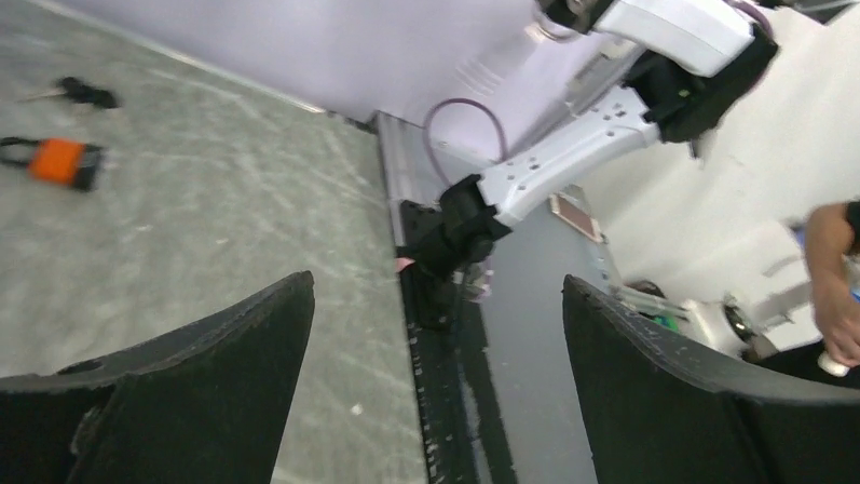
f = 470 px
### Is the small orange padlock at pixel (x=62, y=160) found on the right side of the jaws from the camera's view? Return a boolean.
false

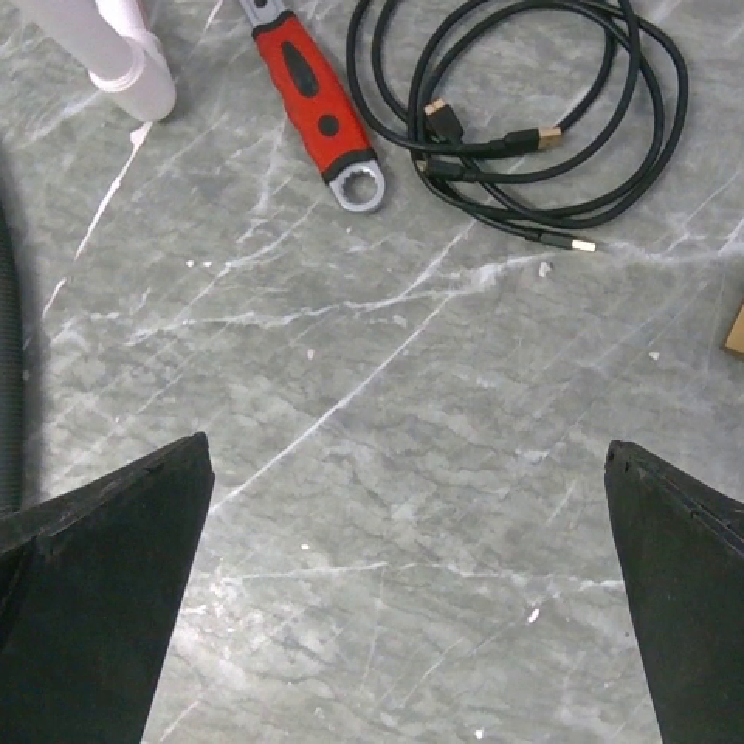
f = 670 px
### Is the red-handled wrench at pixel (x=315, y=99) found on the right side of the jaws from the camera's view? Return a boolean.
false

